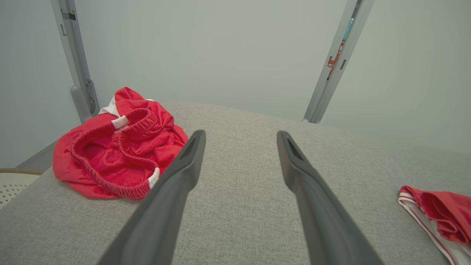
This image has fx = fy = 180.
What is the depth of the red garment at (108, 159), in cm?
24.1
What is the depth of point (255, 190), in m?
0.242
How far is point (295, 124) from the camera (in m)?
0.429
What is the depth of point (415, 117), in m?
0.702
